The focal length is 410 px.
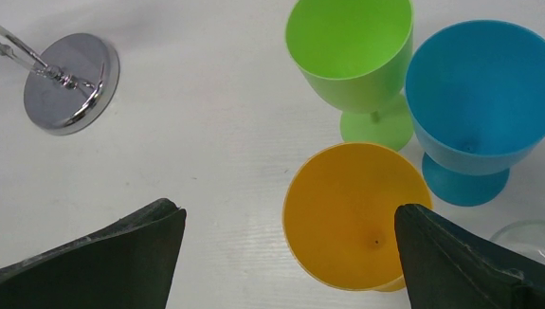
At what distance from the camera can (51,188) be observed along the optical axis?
0.534 meters

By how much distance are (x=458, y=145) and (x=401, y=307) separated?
5.79 inches

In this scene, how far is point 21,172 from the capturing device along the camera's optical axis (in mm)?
562

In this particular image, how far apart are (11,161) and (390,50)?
52.8cm

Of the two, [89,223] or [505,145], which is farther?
[89,223]

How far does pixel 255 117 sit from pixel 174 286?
0.656ft

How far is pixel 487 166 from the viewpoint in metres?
0.225

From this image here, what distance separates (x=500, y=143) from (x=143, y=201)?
372 mm

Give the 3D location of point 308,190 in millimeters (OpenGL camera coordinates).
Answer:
(23, -22, -253)

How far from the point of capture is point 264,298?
1.282 feet

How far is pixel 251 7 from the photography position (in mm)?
514

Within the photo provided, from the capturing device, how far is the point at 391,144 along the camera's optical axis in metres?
0.391

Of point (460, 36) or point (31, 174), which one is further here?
point (31, 174)

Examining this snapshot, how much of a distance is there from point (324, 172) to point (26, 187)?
18.25 inches

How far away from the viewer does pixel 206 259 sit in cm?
42.6

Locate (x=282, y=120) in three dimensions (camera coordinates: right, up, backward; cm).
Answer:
(1.2, 3.6, -44.6)

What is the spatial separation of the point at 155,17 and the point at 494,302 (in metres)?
0.572

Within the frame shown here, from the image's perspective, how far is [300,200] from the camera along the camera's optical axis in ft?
0.820

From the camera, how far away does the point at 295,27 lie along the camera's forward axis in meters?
0.282

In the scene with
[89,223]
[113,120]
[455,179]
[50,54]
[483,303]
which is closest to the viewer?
[483,303]

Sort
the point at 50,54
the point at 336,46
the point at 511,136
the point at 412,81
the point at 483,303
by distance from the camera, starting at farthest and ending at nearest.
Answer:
1. the point at 50,54
2. the point at 336,46
3. the point at 511,136
4. the point at 412,81
5. the point at 483,303

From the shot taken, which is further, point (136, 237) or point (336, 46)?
point (336, 46)

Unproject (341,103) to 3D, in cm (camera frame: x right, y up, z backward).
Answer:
(5.0, 3.6, -29.0)
